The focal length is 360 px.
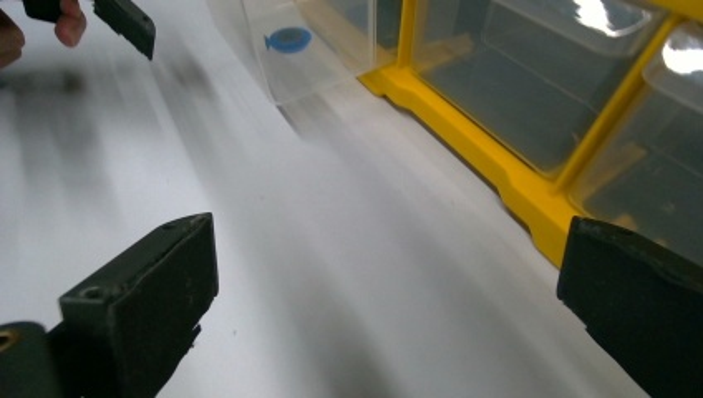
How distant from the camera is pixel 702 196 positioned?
0.12 metres

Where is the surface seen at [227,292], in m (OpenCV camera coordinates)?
(-0.057, 0.044, 0.167)

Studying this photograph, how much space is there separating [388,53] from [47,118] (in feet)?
0.77

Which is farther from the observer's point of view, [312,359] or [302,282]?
[302,282]

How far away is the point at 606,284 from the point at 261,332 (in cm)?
12.9

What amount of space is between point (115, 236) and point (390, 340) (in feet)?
0.49

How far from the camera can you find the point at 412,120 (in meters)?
0.24

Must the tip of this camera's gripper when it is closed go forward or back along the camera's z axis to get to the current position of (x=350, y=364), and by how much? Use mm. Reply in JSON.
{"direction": "forward", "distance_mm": 35}

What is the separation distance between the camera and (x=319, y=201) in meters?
0.20

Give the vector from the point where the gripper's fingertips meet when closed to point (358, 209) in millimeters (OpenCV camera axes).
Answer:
(-4, -1, 83)

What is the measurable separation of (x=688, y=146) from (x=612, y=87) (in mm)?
31

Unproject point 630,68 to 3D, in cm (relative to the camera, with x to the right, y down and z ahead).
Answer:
(9.6, -4.5, 12.3)

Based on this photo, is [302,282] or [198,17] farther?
[198,17]

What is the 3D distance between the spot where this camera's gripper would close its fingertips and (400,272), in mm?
68

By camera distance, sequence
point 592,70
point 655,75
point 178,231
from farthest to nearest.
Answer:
point 592,70 → point 655,75 → point 178,231

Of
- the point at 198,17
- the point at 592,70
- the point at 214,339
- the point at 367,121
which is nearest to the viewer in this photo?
the point at 592,70

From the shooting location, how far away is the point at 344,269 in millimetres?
174

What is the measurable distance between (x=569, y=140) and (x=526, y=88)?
1.18 inches

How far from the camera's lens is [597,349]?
0.15m

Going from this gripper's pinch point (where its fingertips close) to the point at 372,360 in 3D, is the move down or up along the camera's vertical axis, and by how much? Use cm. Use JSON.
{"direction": "down", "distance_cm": 6.0}

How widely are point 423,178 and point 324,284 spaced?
0.279ft

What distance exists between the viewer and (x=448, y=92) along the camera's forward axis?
8.16 inches

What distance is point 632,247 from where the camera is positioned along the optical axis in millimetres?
71

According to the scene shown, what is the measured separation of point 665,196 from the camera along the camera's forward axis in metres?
0.13

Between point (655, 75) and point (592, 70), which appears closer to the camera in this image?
point (655, 75)

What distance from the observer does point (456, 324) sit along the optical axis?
15.7 cm

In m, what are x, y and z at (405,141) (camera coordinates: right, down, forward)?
(0.034, -0.036, 0.227)
